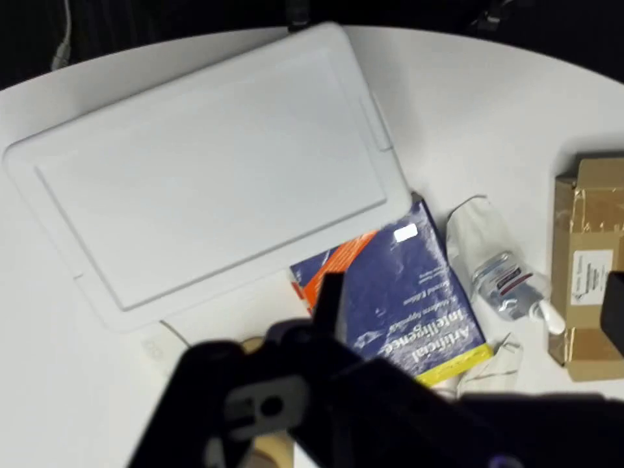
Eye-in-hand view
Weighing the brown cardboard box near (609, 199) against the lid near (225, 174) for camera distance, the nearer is the lid.
